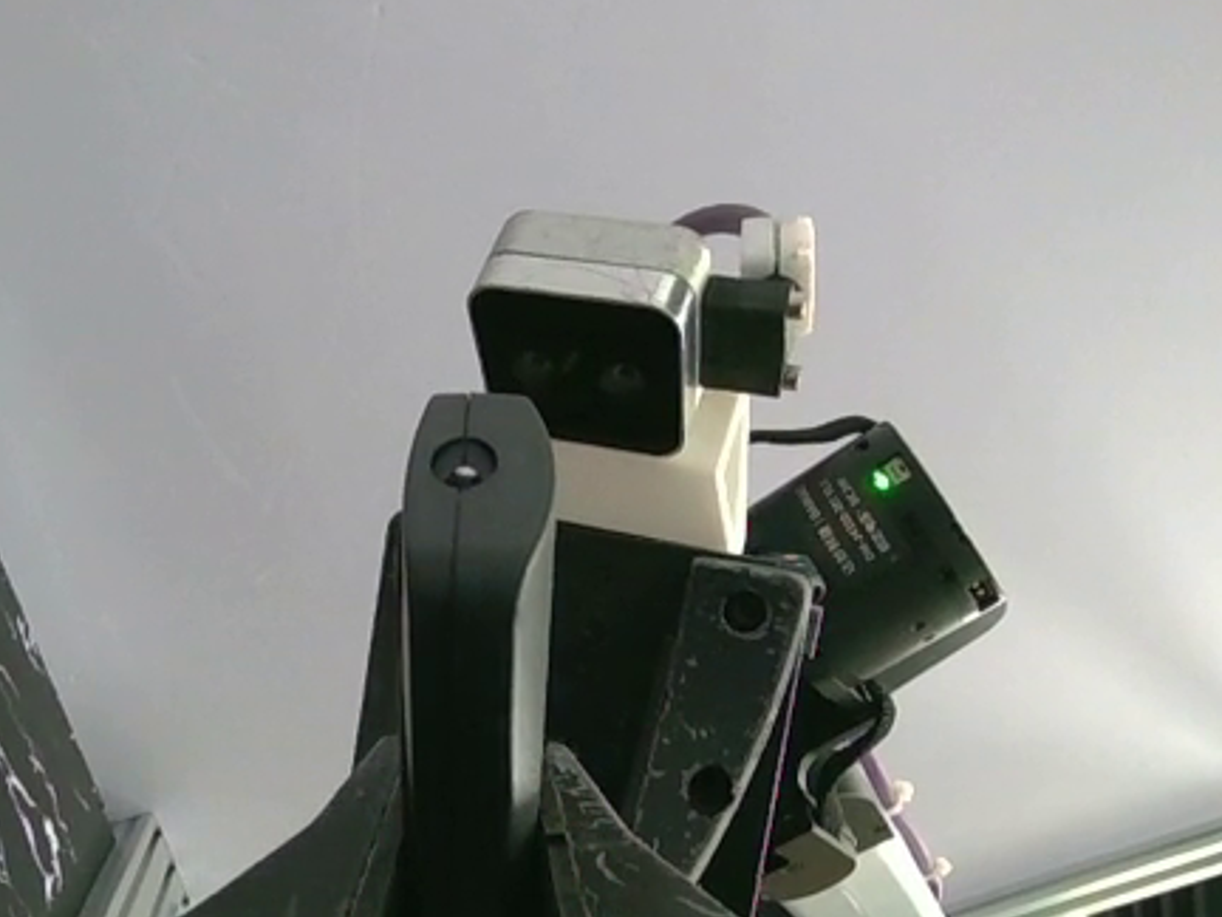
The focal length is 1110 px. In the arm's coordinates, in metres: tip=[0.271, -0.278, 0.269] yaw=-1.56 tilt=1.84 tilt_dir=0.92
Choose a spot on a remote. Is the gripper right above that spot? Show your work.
Remote: at (476, 782)
Spot straight below the gripper: left of the image
Gap right in the image ≈ -0.001 m
Gap up in the image ≈ -0.050 m
Image right, in the arm's axes = (cos(yaw), sin(yaw)) = (cos(-1.56), sin(-1.56)) = (0.011, -1.000)
Image up, in the arm's axes = (-sin(yaw), cos(yaw)) = (1.000, 0.011)
Move = gap right · image right + gap up · image up = -0.001 · (0.011, -1.000) + (-0.050) · (1.000, 0.011) = (-0.050, 0.000) m
Target = tip + move = (0.271, -0.278) + (-0.050, 0.000) = (0.221, -0.278) m
Length of the move = √((-0.050)² + 0.000²) = 0.050 m
Lined up (within 0.02 m)? 0.050 ≥ 0.02, so no
